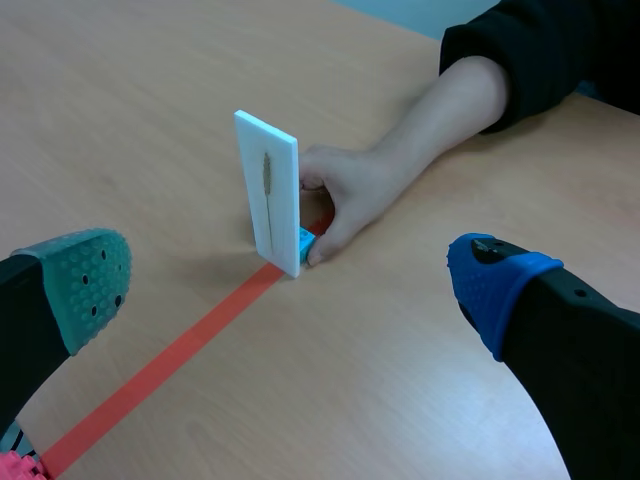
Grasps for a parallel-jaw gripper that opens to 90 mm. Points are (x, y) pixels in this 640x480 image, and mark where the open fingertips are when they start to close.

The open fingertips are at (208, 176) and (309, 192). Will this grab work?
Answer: No

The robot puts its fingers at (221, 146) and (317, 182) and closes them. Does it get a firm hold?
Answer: Yes

